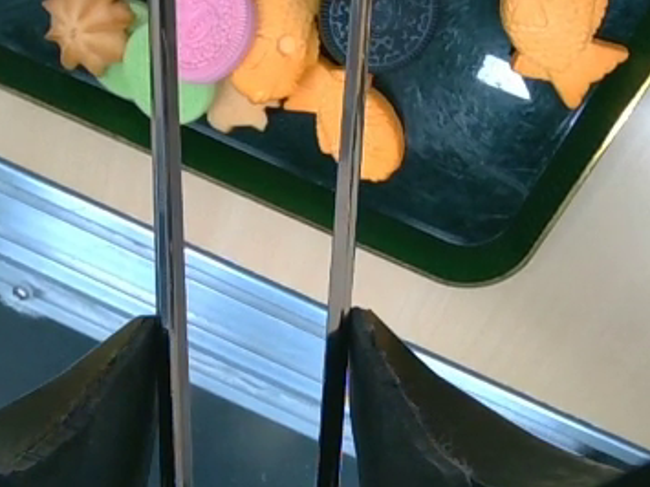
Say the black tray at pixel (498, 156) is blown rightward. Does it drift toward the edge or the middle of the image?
the edge
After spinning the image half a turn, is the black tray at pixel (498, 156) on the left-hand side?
yes
